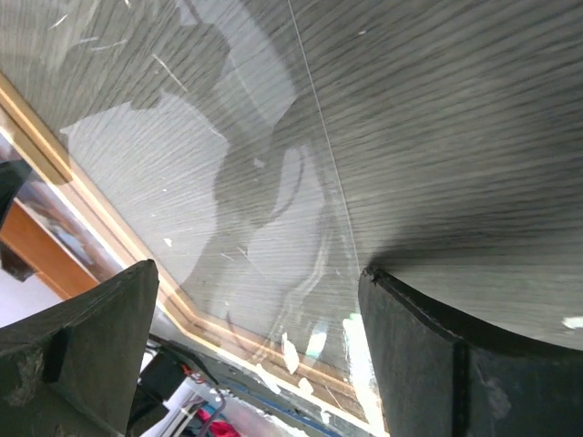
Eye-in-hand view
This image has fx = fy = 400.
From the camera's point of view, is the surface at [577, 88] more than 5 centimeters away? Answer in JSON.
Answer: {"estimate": true}
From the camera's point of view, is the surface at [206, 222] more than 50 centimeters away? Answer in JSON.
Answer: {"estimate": false}
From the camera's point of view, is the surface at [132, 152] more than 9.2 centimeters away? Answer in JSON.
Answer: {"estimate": true}
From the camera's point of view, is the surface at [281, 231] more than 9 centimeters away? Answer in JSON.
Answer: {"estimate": true}
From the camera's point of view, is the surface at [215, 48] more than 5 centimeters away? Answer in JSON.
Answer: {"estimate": true}
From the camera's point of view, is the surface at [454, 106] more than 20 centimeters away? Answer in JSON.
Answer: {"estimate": false}
